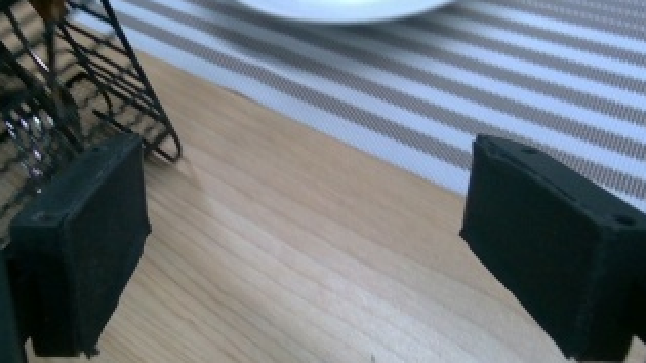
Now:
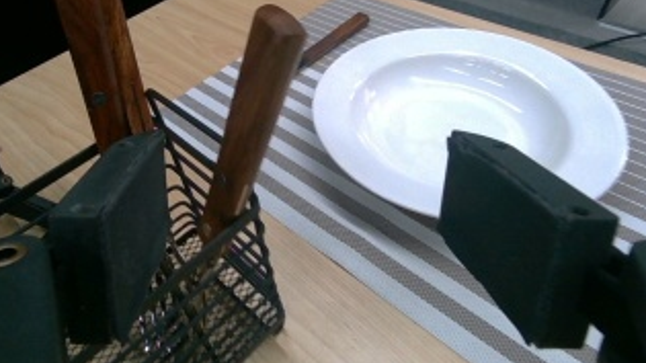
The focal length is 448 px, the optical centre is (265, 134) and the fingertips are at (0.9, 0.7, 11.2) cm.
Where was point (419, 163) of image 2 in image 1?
out of view
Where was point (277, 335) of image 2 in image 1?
[177, 162]
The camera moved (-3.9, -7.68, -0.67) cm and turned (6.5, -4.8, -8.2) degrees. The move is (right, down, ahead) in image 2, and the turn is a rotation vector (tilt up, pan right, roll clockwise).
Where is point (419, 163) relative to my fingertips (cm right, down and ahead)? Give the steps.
Same point in image 1: out of view, so can't triangulate
Estimated depth ≈ 32.6 cm
Right of the camera = (x − centre x) × depth / focal length = (419 − 265) × 32.6 / 448 = 11.2 cm
Down from the camera = (y − centre y) × depth / focal length = (163 − 134) × 32.6 / 448 = 2.1 cm
Offset = (right, down, depth) − fingertips = (11.2, 2.1, 32.6) − (0.9, 0.7, 11.2) = (10.3, 1.4, 21.4) cm
If I closed now, would that point be between the fingertips? no
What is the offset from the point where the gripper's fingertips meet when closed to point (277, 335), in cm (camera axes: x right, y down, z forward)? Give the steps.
Same point in image 1: (177, 162)
Lens distortion: small
Corrected for the turn = (177, 162) rotated by (-6.5, 4.8, 8.2) degrees = (208, 203)
Parallax in y = 203 − 335 = -132 px
Pixels from centre = 203 − 134 = 69 px
Depth = (focal length × move down − pixels from centre × move ahead) / parallax = (448 × (-7.68) − 69 × (-0.67)) / (-132) = (-3440.64 − (-46.23)) / (-132) = -3394.41 / (-132) = 25.7 cm
Right of the camera = (x − centre x) × depth / focal length = (277 − 265) × 25.7 / 448 = 0.7 cm
Down from the camera = (y − centre y) × depth / focal length = (335 − 134) × 25.7 / 448 = 11.5 cm
Offset = (right, down, depth) − fingertips = (0.7, 11.5, 25.7) − (0.9, 0.7, 11.2) = (-0.2, 10.8, 14.5) cm
If I closed now, would that point be between the fingertips? no
